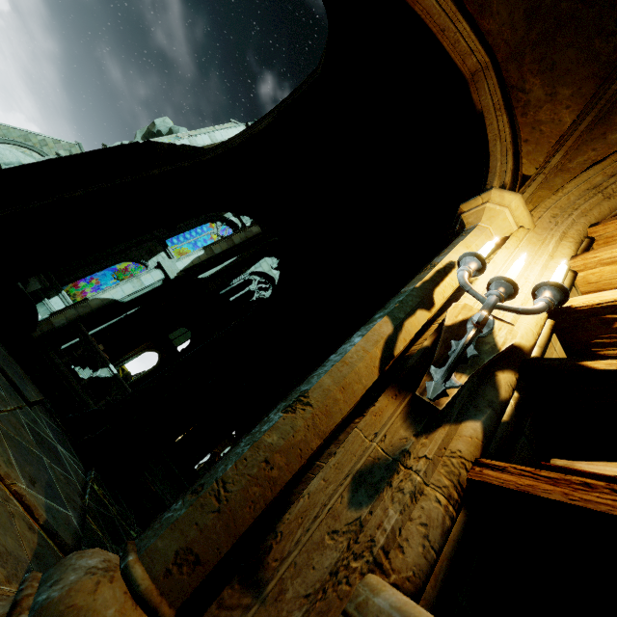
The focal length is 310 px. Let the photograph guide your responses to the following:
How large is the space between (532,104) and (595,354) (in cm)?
292

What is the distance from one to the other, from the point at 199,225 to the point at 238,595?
2315 cm

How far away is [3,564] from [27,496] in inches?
21.2

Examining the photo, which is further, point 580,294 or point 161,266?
point 161,266

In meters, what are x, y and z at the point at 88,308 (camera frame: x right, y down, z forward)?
(-8.52, 0.02, 11.93)

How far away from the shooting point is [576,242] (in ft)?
6.92

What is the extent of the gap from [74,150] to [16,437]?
29.7 metres

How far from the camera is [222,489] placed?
3.03 ft

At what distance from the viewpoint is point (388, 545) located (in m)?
0.86

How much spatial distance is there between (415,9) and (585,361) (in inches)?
131

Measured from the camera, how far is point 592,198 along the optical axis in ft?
7.91

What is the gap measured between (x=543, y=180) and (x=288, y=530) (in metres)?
3.32

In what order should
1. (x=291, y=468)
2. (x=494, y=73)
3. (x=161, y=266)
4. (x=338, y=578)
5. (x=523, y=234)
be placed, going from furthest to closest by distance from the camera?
(x=161, y=266), (x=494, y=73), (x=523, y=234), (x=291, y=468), (x=338, y=578)

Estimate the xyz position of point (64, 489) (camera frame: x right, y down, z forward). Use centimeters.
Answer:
(-177, 131, 223)

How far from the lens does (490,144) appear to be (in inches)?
114

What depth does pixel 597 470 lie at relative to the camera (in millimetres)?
812

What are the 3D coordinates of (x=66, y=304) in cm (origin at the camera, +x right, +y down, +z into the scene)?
(-1280, -23, 1628)

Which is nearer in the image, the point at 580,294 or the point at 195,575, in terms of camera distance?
the point at 195,575

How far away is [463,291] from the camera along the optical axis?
176 centimetres

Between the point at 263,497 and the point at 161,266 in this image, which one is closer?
the point at 263,497

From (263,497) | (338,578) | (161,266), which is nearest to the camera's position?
(338,578)

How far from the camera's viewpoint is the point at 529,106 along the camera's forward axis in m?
3.14

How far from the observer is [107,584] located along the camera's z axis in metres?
0.73
